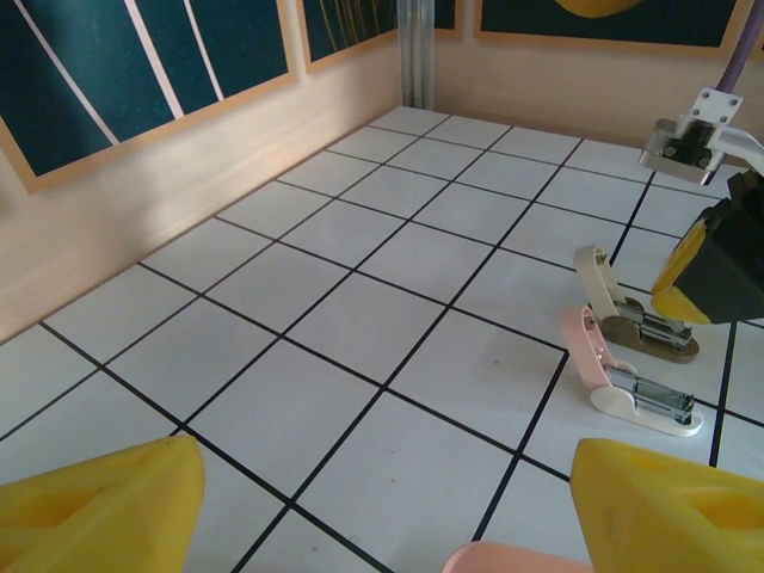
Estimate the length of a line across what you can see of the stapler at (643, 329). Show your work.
Actual size: about 10.4 cm
Edges: (575, 267), (681, 364)
Size in the image = sqrt((681 - 575)^2 + (364 - 267)^2) = 144 px
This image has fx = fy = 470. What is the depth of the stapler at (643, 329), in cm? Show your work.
Distance = focal length * actual size / size in the image = 470 * 10.4 / 144 = 33.9 cm
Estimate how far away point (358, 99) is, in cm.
69.9
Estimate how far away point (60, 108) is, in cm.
38.1
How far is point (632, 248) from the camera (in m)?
0.447
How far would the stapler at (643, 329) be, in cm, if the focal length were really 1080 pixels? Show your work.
Distance = focal length * actual size / size in the image = 1080 * 10.4 / 144 = 78.0 cm
